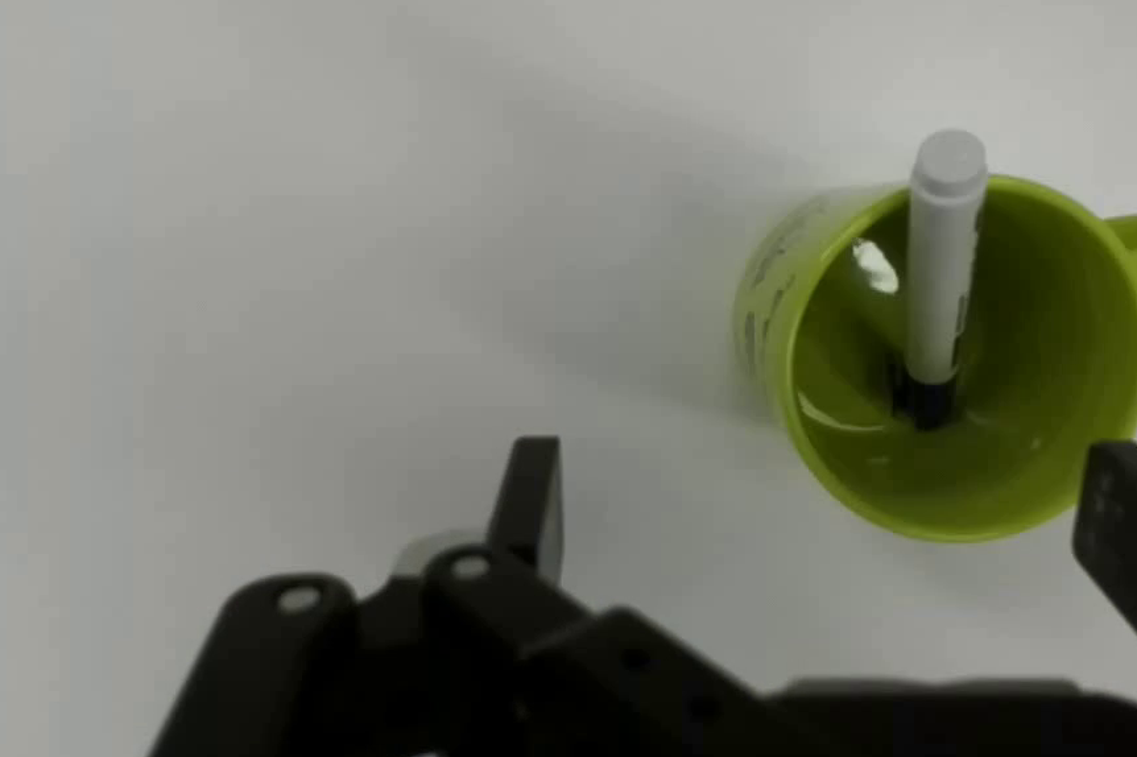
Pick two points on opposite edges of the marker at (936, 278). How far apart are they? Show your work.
Real size ~ 1.4 cm
Edge pixels: (908, 274), (970, 283)
Size in pixels = sqrt((970 - 908)**2 + (283 - 274)**2) = 63 px
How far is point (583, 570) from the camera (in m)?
0.321
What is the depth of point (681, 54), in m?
0.298
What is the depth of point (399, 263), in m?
0.305
